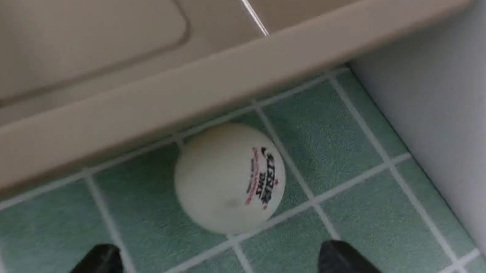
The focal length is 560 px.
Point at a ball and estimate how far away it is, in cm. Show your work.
Pixel: (229, 167)
Endpoints: (177, 197), (283, 161)
Span in the image = √((283 − 177)² + (197 − 161)²) = 112 px
Real span ≈ 3.9 cm
Distance = focal length × real span / span in the image = 560 × 3.9 / 112 = 19.5 cm
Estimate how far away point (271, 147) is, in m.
0.199
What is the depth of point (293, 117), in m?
0.246
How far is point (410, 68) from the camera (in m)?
0.244
